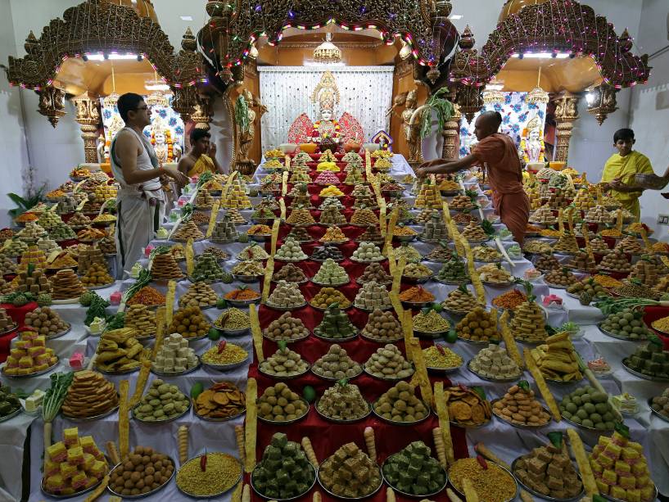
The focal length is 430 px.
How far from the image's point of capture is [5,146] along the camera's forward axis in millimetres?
8430

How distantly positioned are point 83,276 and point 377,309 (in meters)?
2.88

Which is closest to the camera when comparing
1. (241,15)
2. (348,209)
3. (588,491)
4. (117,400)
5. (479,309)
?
(588,491)

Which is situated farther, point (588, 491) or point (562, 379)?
point (562, 379)

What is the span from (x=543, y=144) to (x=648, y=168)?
4162 millimetres

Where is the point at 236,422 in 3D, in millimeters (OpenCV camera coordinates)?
(-586, 1021, 2552)

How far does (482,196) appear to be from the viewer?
5308 millimetres

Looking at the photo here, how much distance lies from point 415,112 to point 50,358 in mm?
5702

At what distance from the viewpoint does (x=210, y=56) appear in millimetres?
7448

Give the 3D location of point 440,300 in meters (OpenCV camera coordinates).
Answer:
(0.93, 0.44, 3.78)

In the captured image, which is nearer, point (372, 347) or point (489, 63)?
point (372, 347)

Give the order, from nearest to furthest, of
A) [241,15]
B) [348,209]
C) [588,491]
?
1. [588,491]
2. [348,209]
3. [241,15]

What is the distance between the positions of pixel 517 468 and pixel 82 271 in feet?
14.0

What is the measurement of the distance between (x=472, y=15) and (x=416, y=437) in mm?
9479

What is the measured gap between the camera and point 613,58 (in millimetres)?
7028

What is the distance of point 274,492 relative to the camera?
2146 mm

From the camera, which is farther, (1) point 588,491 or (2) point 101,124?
(2) point 101,124

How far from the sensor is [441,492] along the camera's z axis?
2.17 metres

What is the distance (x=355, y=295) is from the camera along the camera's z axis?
12.2 feet

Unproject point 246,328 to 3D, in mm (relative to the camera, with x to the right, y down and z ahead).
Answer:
(-656, 582, 3202)

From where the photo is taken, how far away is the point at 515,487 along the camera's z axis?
2.20m

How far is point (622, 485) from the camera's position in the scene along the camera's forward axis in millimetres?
2155

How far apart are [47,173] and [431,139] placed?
8301mm
